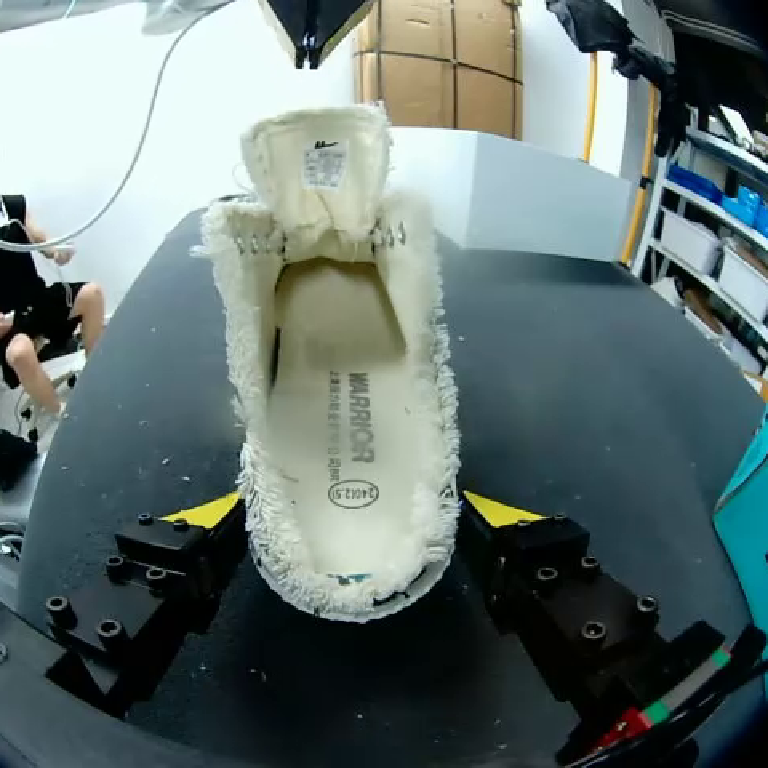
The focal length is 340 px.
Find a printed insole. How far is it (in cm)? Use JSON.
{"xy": [341, 404], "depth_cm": 13.9}
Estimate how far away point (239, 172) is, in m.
1.231
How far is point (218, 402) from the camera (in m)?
0.176
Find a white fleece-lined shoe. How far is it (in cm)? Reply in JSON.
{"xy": [327, 264], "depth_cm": 15.5}
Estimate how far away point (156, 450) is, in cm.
15.0
